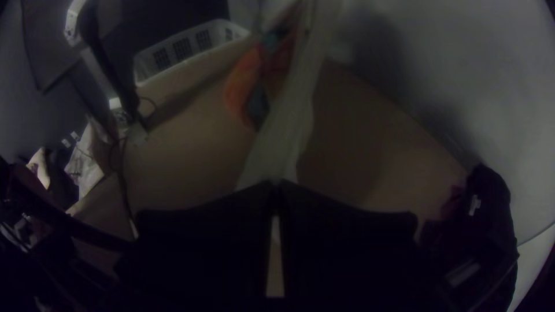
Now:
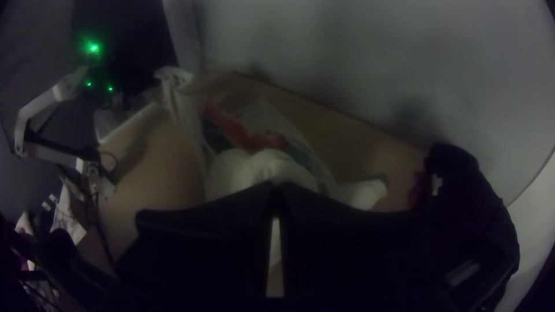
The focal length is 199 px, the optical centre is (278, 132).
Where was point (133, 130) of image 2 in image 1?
[176, 78]
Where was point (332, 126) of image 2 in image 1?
[387, 117]
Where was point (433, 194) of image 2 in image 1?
[470, 214]
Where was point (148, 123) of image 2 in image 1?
[194, 74]
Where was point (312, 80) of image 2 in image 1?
[372, 64]
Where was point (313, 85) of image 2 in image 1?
[371, 70]
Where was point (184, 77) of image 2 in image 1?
[238, 33]
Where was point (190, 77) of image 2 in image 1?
[245, 34]
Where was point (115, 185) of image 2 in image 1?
[148, 132]
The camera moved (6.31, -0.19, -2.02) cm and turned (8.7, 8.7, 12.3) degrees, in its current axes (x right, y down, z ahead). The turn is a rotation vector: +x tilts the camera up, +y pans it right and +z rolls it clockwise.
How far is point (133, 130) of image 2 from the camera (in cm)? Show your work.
Same point in image 1: (176, 78)
Lens distortion: too large to triangulate
Depth by eye ≈ 61.7 cm
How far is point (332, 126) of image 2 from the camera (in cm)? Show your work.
Same point in image 1: (387, 117)
Lens distortion: too large to triangulate
Depth by eye ≈ 56.3 cm
